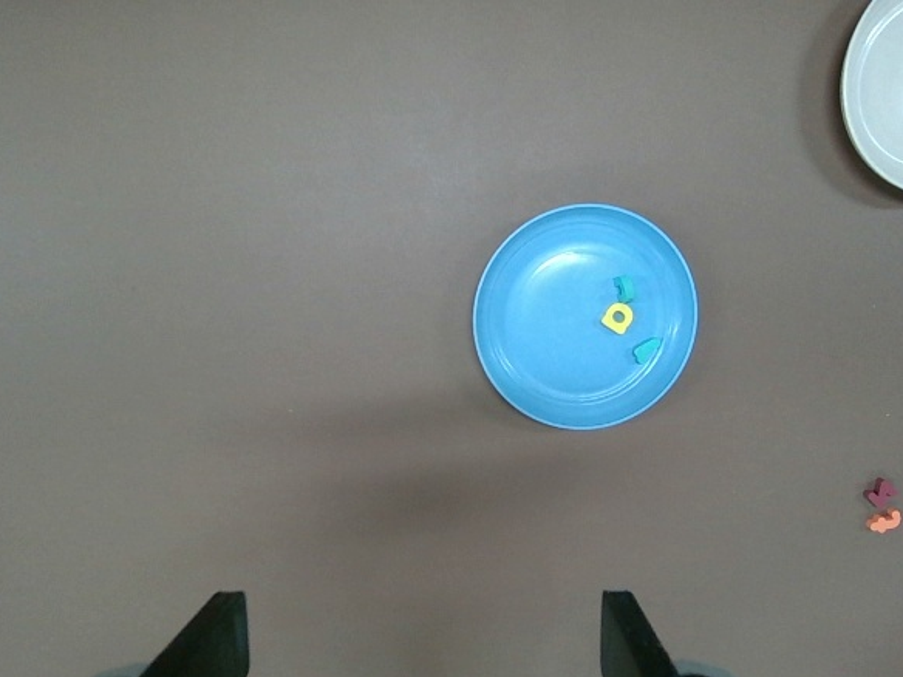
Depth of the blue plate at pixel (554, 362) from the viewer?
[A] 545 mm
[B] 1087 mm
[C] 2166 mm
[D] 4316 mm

[A]

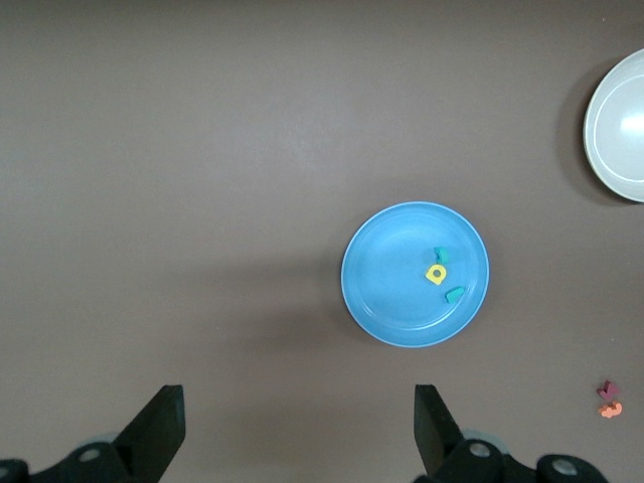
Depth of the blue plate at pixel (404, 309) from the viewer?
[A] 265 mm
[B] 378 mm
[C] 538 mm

[C]

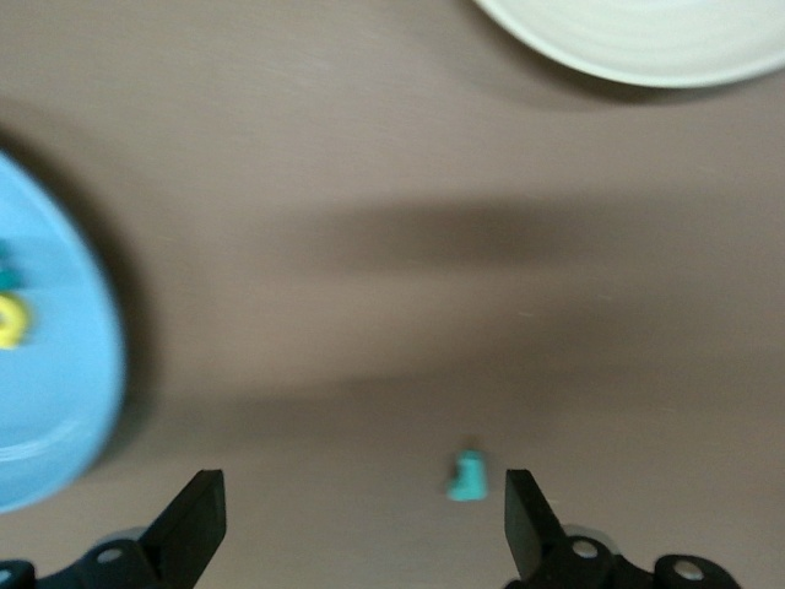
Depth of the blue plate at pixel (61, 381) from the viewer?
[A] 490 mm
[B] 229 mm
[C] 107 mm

[B]

